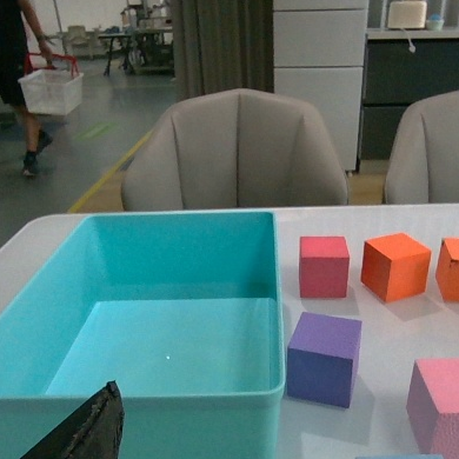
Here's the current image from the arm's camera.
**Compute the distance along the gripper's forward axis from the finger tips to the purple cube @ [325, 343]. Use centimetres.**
25.4 cm

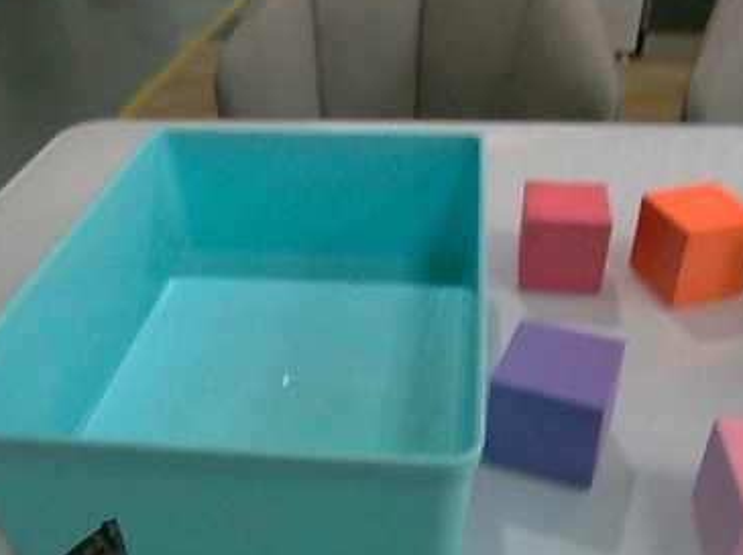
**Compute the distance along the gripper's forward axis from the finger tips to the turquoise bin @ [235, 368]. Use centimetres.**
37.4 cm

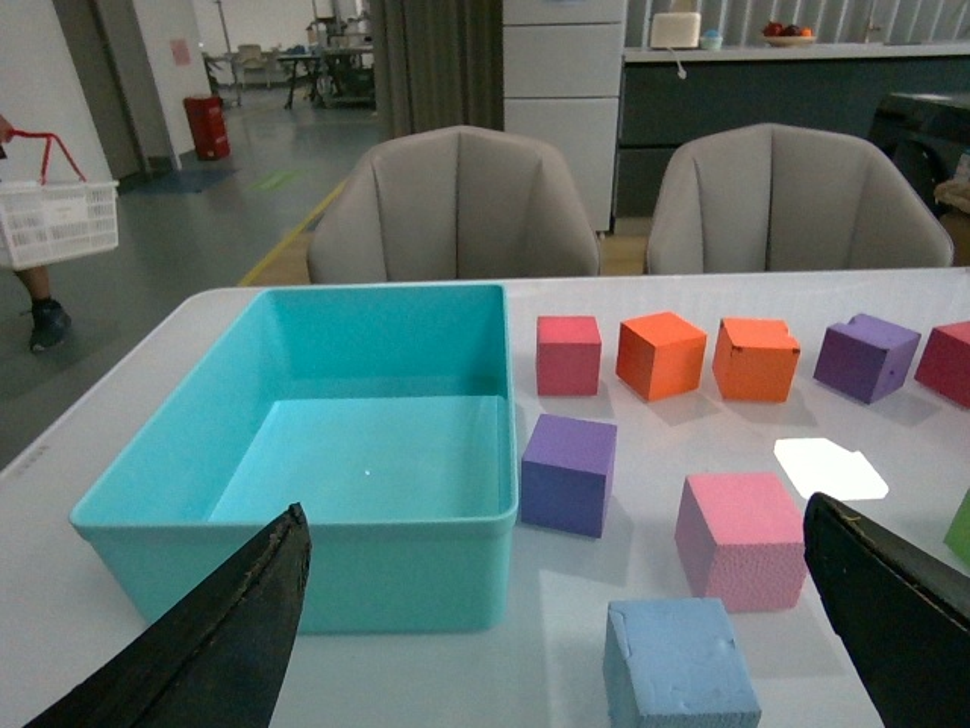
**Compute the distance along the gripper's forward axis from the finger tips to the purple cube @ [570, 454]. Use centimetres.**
25.3 cm

